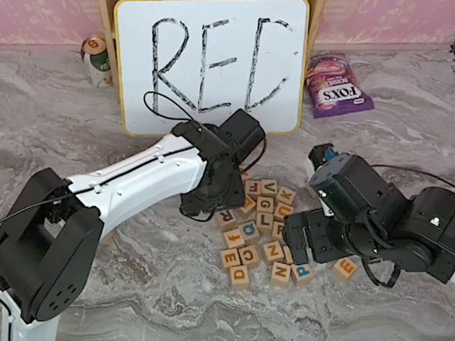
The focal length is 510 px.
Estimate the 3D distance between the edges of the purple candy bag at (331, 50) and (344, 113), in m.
0.154
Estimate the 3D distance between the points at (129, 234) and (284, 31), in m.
0.465
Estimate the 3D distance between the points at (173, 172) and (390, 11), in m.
0.816
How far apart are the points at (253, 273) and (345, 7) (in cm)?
63.9
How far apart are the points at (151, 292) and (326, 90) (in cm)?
55.9
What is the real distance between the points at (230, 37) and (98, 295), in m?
0.505
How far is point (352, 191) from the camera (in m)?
0.552
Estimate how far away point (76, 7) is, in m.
1.175
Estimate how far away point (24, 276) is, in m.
0.496
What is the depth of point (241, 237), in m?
0.900
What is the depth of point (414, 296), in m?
0.864
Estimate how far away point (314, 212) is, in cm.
66.6
